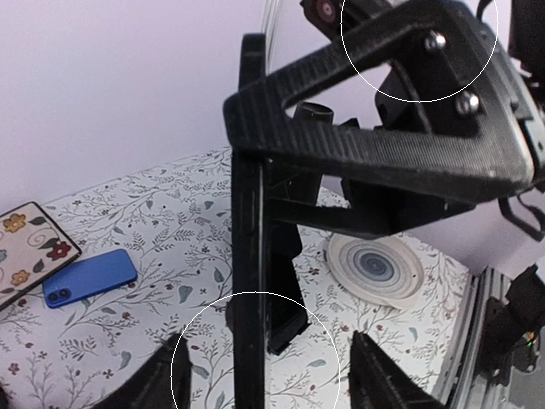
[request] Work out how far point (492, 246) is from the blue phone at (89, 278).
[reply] 0.774 m
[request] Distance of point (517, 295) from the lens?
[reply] 0.328 m
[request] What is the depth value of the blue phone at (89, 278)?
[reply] 0.365 m
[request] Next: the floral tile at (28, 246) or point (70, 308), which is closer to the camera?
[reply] point (70, 308)
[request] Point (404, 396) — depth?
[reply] 0.057 m
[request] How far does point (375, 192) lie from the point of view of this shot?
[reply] 0.153 m
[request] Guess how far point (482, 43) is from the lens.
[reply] 0.060 m
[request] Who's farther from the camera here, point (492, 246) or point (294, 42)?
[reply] point (294, 42)
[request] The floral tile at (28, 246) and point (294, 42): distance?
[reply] 0.750 m
